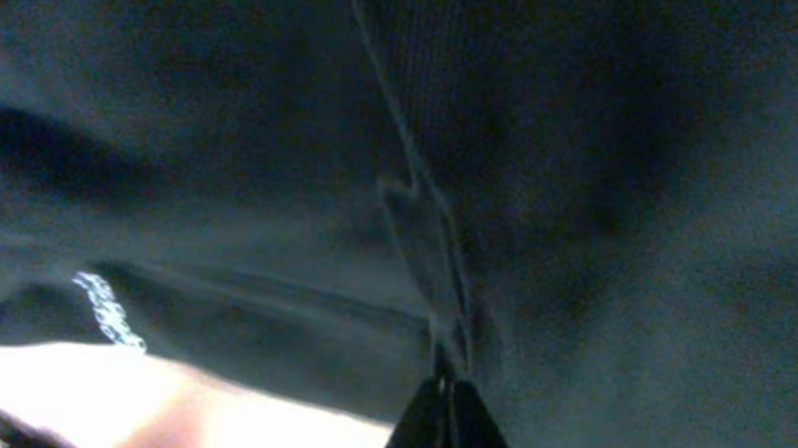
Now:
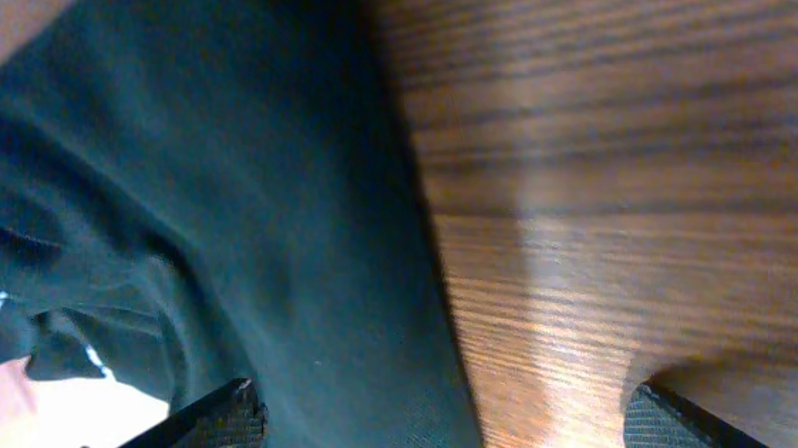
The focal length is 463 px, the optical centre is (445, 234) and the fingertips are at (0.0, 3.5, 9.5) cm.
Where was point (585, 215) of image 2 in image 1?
out of view
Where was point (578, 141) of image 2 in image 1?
out of view
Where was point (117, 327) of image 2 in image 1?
[193, 292]
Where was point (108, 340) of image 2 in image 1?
[165, 305]
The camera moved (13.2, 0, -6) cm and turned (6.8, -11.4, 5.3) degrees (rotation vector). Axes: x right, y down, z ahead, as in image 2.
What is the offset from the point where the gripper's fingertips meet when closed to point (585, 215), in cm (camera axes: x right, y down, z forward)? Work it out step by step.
In image 1: out of view, so can't triangulate
Depth by eye ~ 9.0 cm
Right of the camera = (x - centre x) * depth / focal length = (585 - 445) * 9.0 / 463 = 2.7 cm
Down from the camera = (y - centre y) * depth / focal length = (215 - 234) * 9.0 / 463 = -0.4 cm
From the fingertips = (right, down, depth) - fingertips = (2.7, -0.4, 9.0) - (0.0, 3.5, 9.5) = (2.7, -3.9, -0.5) cm
Is that point where the fingertips would close? no
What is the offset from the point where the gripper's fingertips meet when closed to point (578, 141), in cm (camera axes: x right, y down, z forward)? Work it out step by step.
In image 1: out of view, so can't triangulate
Depth by eye ~ 8.6 cm
Right of the camera = (x - centre x) * depth / focal length = (578 - 445) * 8.6 / 463 = 2.5 cm
Down from the camera = (y - centre y) * depth / focal length = (141 - 234) * 8.6 / 463 = -1.7 cm
From the fingertips = (right, down, depth) - fingertips = (2.5, -1.7, 8.6) - (0.0, 3.5, 9.5) = (2.5, -5.2, -0.9) cm
Is that point where the fingertips would close? no
